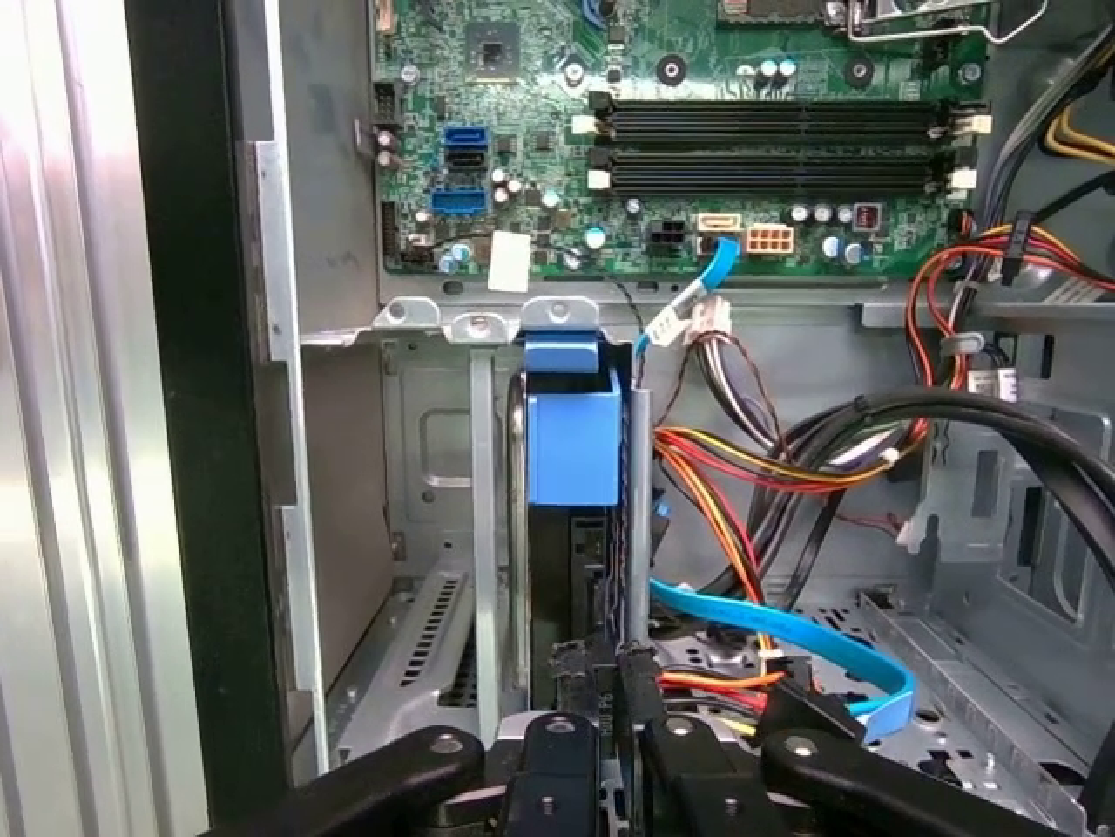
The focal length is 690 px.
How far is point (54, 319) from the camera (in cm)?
31.8
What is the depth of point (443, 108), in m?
0.280
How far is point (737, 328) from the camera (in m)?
0.305
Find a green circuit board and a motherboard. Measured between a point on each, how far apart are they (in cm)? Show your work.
Green circuit board: at (466, 61), depth ≈ 27.9 cm
Motherboard: at (621, 131), depth ≈ 27.6 cm
Gap in the image plane ≈ 7.0 cm
Depth gap = 27.9 - 27.6 = 0.3 cm
Distance = sqrt(gap in the image plane^2 + depth gap^2) = sqrt(7.0^2 + 0.3^2) = 7.0 cm
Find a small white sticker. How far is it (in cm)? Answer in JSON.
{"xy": [509, 271], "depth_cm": 23.8}
